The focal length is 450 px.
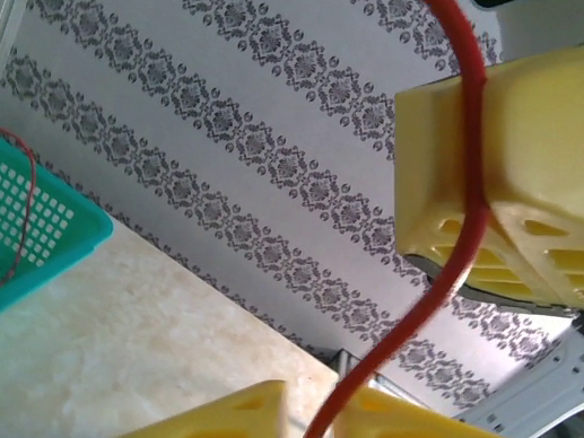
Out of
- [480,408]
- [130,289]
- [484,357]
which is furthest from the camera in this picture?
[484,357]

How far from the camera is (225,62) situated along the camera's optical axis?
0.652 meters

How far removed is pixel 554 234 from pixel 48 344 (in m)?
0.496

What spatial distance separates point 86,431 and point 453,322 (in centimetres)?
54.6

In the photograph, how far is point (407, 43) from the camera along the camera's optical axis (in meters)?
0.596

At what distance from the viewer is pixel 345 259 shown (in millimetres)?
708

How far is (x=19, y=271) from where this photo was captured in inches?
19.38

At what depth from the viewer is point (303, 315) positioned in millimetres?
752

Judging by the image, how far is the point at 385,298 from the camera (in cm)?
71.5

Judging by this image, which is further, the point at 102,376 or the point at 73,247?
the point at 102,376

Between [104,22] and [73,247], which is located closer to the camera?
[73,247]

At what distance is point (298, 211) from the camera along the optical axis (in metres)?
0.699

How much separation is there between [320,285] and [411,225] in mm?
662

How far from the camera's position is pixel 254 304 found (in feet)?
2.502

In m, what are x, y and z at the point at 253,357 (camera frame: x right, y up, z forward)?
(-0.053, -0.193, 0.612)

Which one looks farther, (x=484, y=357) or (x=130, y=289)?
(x=484, y=357)

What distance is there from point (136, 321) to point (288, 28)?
1.427 ft

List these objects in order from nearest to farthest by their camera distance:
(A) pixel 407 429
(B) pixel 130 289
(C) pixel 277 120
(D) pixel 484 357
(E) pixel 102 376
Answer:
(A) pixel 407 429
(E) pixel 102 376
(B) pixel 130 289
(C) pixel 277 120
(D) pixel 484 357

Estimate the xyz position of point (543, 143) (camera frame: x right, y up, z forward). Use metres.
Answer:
(0.032, 0.010, 0.056)

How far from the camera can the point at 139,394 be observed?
0.461 meters

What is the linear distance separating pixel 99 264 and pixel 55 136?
11.06 inches

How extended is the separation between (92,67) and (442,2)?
2.413 feet

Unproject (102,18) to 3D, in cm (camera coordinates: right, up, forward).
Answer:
(-27.6, 29.1, 66.7)
